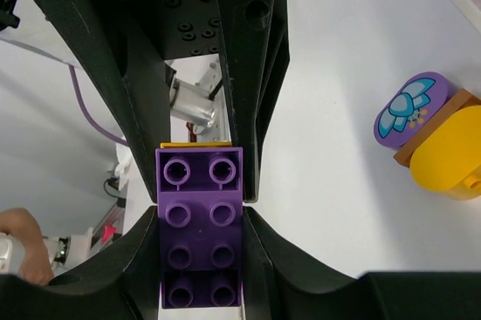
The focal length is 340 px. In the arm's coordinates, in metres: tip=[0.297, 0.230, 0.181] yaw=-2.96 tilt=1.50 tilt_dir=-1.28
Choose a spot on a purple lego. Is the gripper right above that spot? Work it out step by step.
Purple lego: at (198, 180)
Where the gripper would land: (442, 274)
Error right in the picture ~ 0.023 m, ignoring height (the point only appears left of the landing spot because of the viewpoint)
Error up in the picture ~ 0.002 m
Picture right, in the arm's axes = (cos(yaw), sin(yaw)) = (cos(-2.96), sin(-2.96)) = (-0.984, -0.181)
Picture up, in the arm's axes = (-sin(yaw), cos(yaw)) = (0.181, -0.984)
Move = error right * picture right + error up * picture up = 0.023 * (-0.984, -0.181) + 0.002 * (0.181, -0.984) = (-0.022, -0.006) m
New position = tip + move = (0.297, 0.230) + (-0.022, -0.006) = (0.275, 0.224) m
Length of the move = sqrt((-0.022)**2 + (-0.006)**2) = 0.023 m
Lined up (within 0.02 m)? 0.023 >= 0.02, so no
